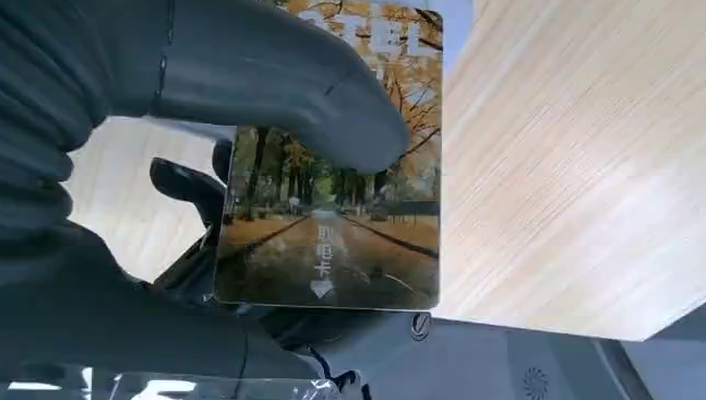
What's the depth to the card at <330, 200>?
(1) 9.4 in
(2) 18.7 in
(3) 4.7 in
(3) 4.7 in
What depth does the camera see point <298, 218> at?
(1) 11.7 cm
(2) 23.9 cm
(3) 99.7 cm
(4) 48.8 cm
(1) 11.7 cm
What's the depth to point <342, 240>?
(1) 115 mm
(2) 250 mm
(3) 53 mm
(1) 115 mm
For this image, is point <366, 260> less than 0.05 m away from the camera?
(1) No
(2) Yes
(1) No
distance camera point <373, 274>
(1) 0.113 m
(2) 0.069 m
(1) 0.113 m
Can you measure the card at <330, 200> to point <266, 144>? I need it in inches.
0.9 in
